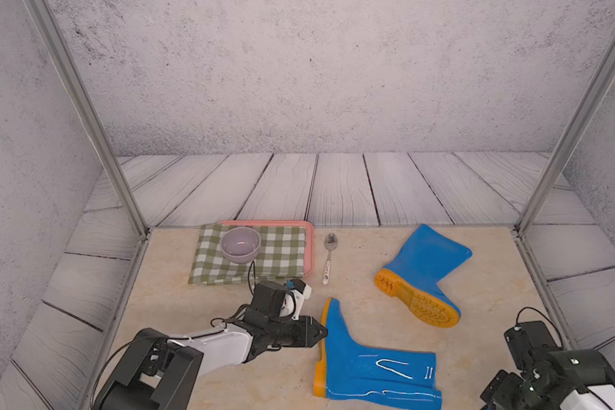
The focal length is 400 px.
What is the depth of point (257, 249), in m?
1.099
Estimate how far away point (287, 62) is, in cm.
90.2
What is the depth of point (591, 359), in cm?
53.1
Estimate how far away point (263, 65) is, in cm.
90.5
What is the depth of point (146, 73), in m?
0.917
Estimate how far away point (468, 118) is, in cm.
100.2
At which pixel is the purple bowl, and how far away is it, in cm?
(237, 245), 114.0 cm
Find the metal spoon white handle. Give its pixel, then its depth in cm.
(330, 241), 118.2 cm
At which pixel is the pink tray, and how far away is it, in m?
(309, 225), 1.229 m
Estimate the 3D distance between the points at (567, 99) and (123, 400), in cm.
110.8
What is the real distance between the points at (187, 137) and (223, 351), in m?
0.652
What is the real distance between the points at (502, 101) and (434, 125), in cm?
16.2
